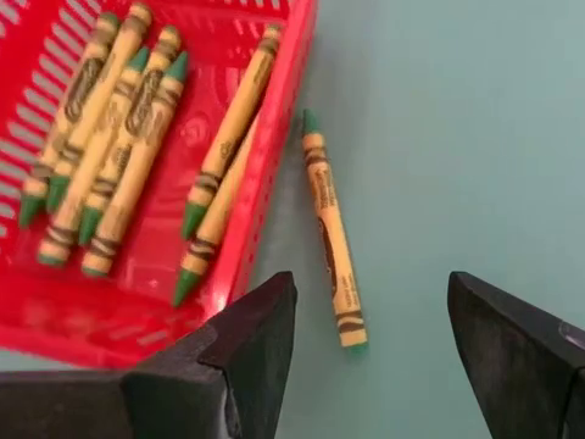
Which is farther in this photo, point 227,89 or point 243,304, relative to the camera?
point 227,89

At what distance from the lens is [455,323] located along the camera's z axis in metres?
0.097

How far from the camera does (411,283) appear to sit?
0.153 metres

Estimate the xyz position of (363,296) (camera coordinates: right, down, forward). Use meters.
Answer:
(0.028, 0.031, 0.154)

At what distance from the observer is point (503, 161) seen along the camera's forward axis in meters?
0.164

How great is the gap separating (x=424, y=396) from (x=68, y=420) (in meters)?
0.129

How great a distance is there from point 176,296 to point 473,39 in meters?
0.185

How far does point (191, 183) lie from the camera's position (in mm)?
183

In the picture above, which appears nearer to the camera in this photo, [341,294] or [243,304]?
[243,304]

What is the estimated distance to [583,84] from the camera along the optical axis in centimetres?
17.1

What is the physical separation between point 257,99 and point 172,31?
6.0cm

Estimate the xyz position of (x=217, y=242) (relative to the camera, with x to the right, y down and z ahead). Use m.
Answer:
(-0.030, 0.009, 0.166)

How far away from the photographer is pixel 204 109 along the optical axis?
196 mm

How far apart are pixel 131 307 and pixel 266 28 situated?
0.487 feet

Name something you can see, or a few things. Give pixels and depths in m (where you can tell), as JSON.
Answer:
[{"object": "red tray", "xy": [241, 229]}, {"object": "stray crayon", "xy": [332, 232], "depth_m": 0.159}]

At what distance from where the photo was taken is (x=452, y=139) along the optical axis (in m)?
0.172

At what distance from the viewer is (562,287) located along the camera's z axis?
0.143 m

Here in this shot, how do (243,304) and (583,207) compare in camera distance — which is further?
(583,207)
